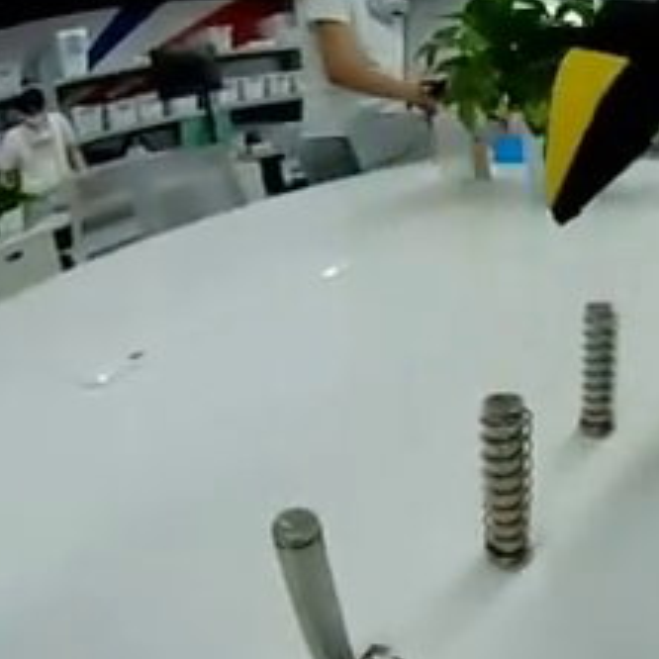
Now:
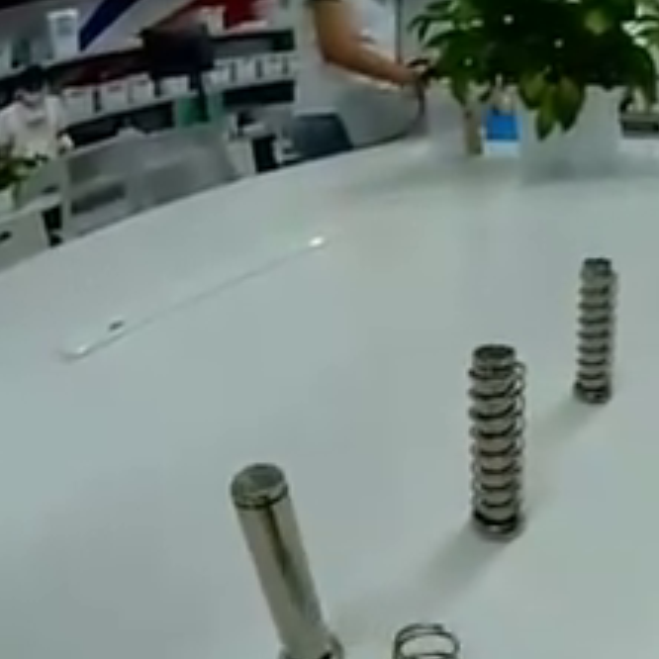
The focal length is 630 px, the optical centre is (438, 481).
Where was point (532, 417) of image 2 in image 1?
[539, 454]
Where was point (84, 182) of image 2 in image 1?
[94, 201]
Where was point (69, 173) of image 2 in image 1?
[79, 192]
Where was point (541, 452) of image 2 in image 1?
[548, 485]
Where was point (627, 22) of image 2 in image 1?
hidden
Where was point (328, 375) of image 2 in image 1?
[344, 407]
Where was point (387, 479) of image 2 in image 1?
[404, 511]
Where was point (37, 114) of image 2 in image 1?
[41, 135]
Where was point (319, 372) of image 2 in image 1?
[335, 404]
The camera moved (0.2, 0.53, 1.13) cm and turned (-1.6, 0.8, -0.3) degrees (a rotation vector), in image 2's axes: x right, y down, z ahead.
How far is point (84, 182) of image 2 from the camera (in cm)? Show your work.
Same point in image 1: (94, 201)
Lens distortion: too large to triangulate
Estimated depth ≈ 215.6 cm
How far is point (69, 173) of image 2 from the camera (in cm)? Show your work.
Same point in image 1: (79, 192)
Lens distortion: too large to triangulate
Estimated depth ≈ 212.7 cm
